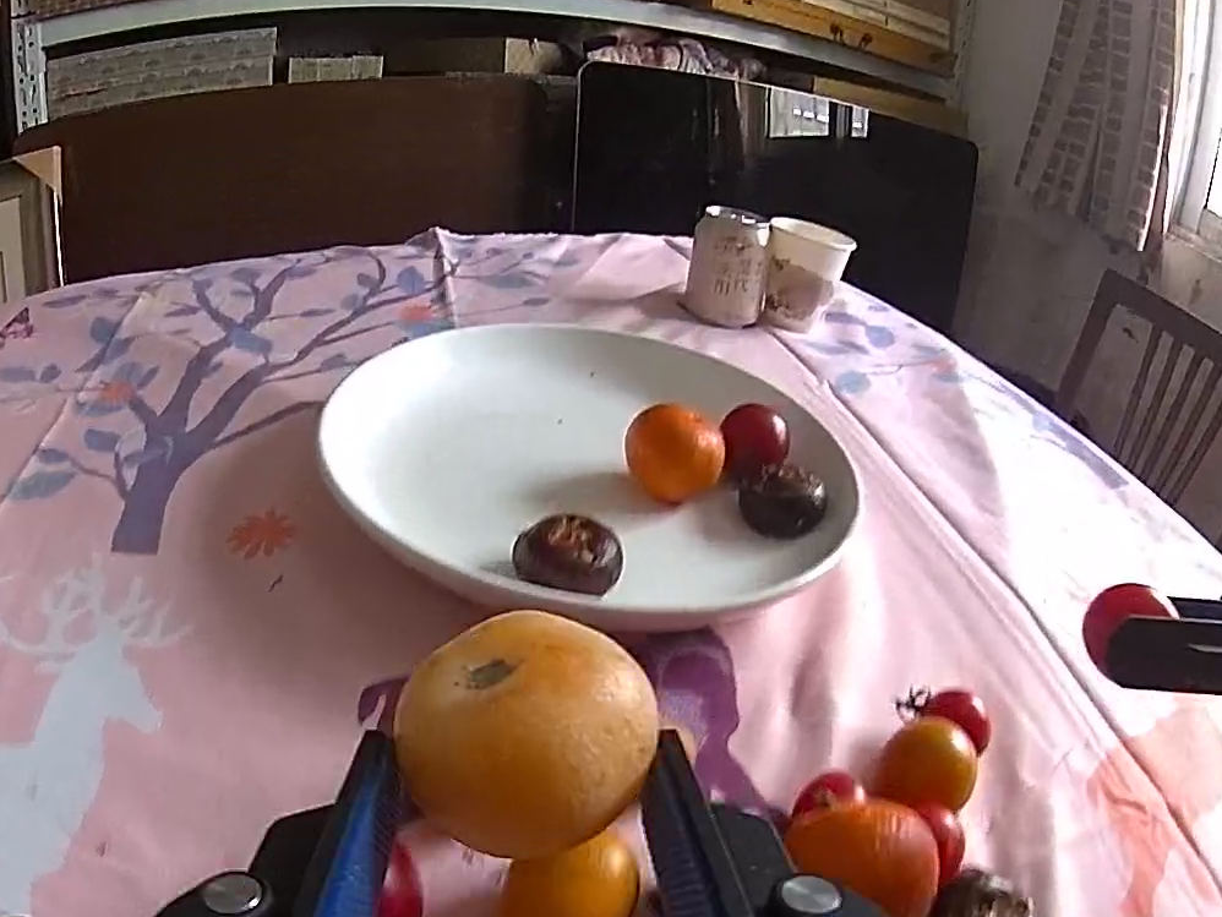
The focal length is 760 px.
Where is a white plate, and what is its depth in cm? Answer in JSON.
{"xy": [457, 437], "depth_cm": 38.0}
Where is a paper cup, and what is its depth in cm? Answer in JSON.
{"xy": [805, 255], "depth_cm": 53.2}
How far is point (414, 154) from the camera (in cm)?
109.4
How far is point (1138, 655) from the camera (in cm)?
14.2
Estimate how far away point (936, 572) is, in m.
0.333
